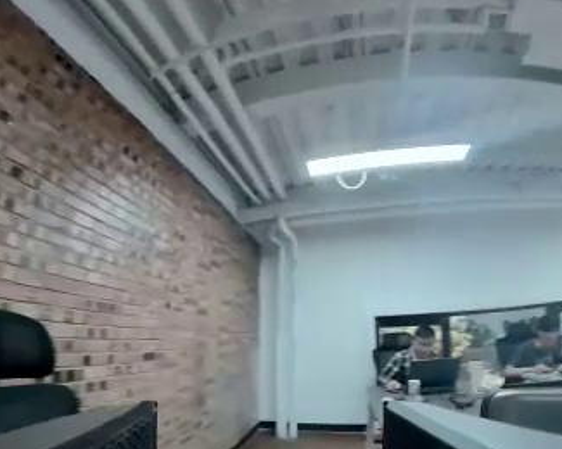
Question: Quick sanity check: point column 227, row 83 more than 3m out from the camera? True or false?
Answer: false

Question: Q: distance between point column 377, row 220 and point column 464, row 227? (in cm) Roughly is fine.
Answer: 109cm

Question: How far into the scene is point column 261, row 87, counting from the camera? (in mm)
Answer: 1756mm

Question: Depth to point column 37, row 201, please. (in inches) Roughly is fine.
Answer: 30in

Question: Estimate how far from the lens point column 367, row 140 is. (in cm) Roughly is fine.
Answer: 245cm

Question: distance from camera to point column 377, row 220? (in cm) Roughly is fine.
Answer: 315cm

